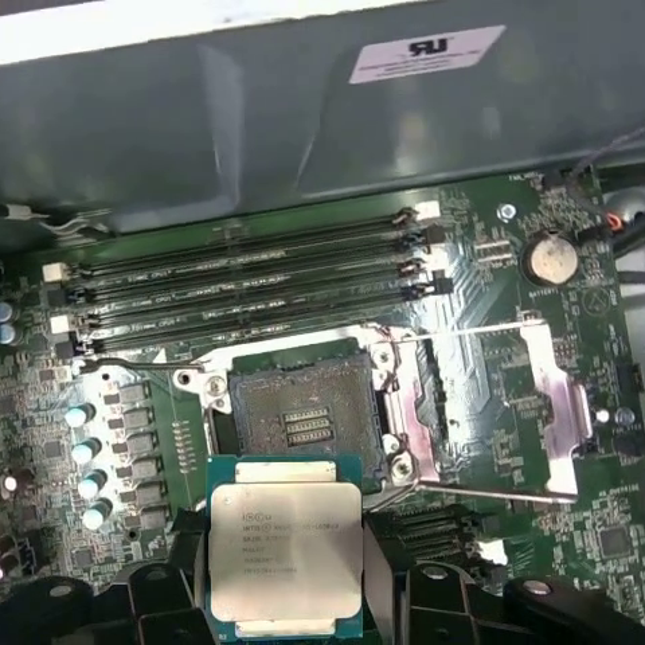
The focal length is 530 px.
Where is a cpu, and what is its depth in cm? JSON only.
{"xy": [285, 554], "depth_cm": 14.3}
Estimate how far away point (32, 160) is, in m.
0.140
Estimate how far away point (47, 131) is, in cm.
12.4
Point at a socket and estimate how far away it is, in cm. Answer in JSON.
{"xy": [303, 418], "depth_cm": 22.0}
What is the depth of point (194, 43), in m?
0.097
